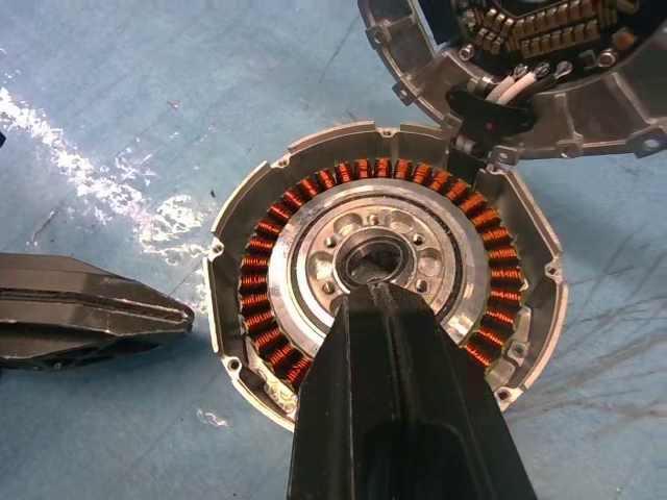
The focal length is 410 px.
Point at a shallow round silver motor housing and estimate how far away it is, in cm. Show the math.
Pixel: (411, 233)
Opposite edges: (207, 286), (559, 253)
Size in the image = sqrt((559 - 207)**2 + (286 - 253)**2) = 354 px
Real size ~ 9.5 cm
Distance = focal length * real size / size in the image = 410 * 9.5 / 354 = 11.0 cm
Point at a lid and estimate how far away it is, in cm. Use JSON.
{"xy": [591, 54], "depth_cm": 8.9}
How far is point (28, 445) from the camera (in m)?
0.135
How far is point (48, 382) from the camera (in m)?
0.142
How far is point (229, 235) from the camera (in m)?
0.121
